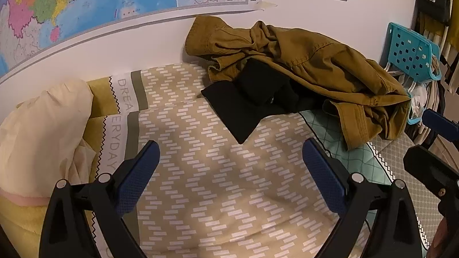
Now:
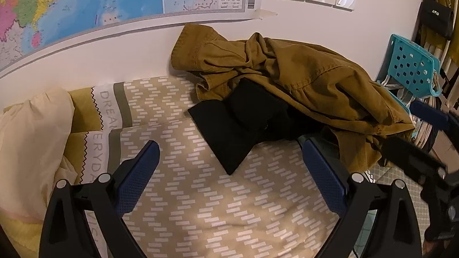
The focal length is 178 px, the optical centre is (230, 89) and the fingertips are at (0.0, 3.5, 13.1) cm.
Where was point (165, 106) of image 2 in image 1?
[179, 91]
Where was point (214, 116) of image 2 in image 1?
[225, 94]
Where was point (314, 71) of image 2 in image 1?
[311, 49]
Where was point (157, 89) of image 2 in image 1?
[172, 74]
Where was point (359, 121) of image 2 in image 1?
[356, 93]
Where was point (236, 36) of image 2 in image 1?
[241, 26]
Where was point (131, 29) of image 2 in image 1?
[147, 21]
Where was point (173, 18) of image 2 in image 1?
[185, 11]
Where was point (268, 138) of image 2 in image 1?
[275, 111]
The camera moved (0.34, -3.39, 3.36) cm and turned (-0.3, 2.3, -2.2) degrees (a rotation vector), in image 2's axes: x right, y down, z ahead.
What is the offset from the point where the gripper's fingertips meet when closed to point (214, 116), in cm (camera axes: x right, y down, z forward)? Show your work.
In image 1: (225, 94)
Lens distortion: small
Without the rotation = (225, 94) rotated by (0.3, -2.3, 2.2) degrees = (218, 93)
Shift in y = 93 − 116 = -23 px
Pixels from centre = 93 − 89 = 4 px
Depth = (focal length × move down − pixels from centre × move ahead) ÷ shift = (178 × (-3.39) − 4 × 3.36) ÷ (-23) = (-603.42 − 13.44) ÷ (-23) = -616.86 ÷ (-23) = 26.8 cm
Right of the camera = (x − centre x) × depth ÷ focal length = (214 − 230) × 26.8 ÷ 178 = -2.4 cm
Down from the camera = (y − centre y) × depth ÷ focal length = (116 − 89) × 26.8 ÷ 178 = 4.1 cm
Offset = (right, down, depth) − fingertips = (-2.4, 4.1, 26.8) − (0.0, 3.5, 13.1) = (-2.4, 0.6, 13.7) cm
Between the fingers? no
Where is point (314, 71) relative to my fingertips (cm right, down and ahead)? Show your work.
In image 1: (311, 49)
Lens distortion: too large to triangulate
Depth ≈ 22.0 cm
Right of the camera ≈ 11.3 cm
Down from the camera ≈ -2.5 cm
Offset = (right, down, depth) − fingertips = (11.3, -2.5, 22.0) − (0.0, 3.5, 13.1) = (11.3, -6.0, 8.9) cm
Between the fingers? no
